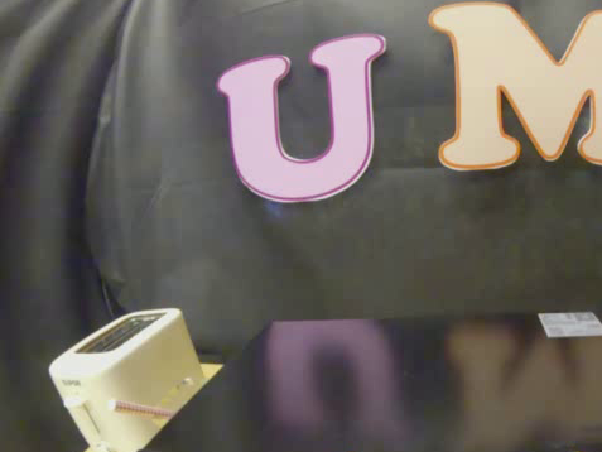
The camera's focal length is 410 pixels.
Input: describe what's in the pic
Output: A cream toaster sits at the lower left beside a glossy black surface, with large cutout letters on a dark fabric backdrop behind.
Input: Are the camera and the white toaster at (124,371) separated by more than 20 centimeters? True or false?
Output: True.
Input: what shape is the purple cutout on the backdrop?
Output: A letter U with rounded ends
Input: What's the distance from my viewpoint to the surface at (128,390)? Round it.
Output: 38 centimeters.
